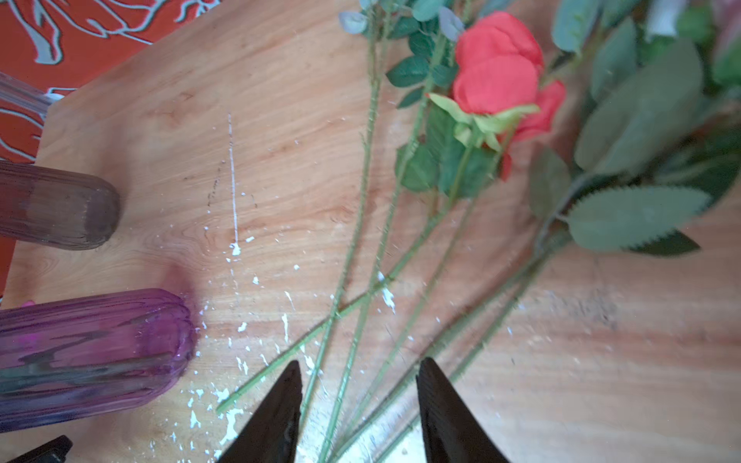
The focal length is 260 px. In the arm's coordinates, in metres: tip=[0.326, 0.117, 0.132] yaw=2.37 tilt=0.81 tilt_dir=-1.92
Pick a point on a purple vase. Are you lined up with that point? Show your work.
Purple vase: at (93, 354)
Where the gripper would land if lowered straight down: (419, 330)
Error right in the image ~ -0.259 m
Error up in the image ~ -0.018 m
Image right, in the arm's axes = (cos(yaw), sin(yaw)) = (cos(2.37), sin(2.37)) = (-0.717, 0.697)
Image up, in the arm's axes = (-sin(yaw), cos(yaw)) = (-0.697, -0.717)
Move = error right * image right + error up * image up = -0.259 * (-0.717, 0.697) + (-0.018) * (-0.697, -0.717) = (0.198, -0.168) m
Target = tip + move = (0.326, 0.117) + (0.198, -0.168) = (0.524, -0.051) m
Length of the move = sqrt(0.198**2 + (-0.168)**2) = 0.260 m
Lined up (within 0.02 m)? 0.260 >= 0.02, so no
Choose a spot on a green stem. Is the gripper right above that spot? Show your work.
Green stem: at (413, 143)
Where the gripper would land if lowered straight down: (419, 330)
Error right in the image ~ 0.008 m (measured parallel to the ground, though from here the point appears left of the landing spot)
Error up in the image ~ 0.135 m
Image right, in the arm's axes = (cos(yaw), sin(yaw)) = (cos(2.37), sin(2.37)) = (-0.717, 0.697)
Image up, in the arm's axes = (-sin(yaw), cos(yaw)) = (-0.697, -0.717)
Move = error right * image right + error up * image up = 0.008 * (-0.717, 0.697) + 0.135 * (-0.697, -0.717) = (-0.100, -0.091) m
Target = tip + move = (0.326, 0.117) + (-0.100, -0.091) = (0.226, 0.026) m
Length of the move = sqrt((-0.100)**2 + (-0.091)**2) = 0.135 m
Lined up (within 0.02 m)? 0.135 >= 0.02, so no
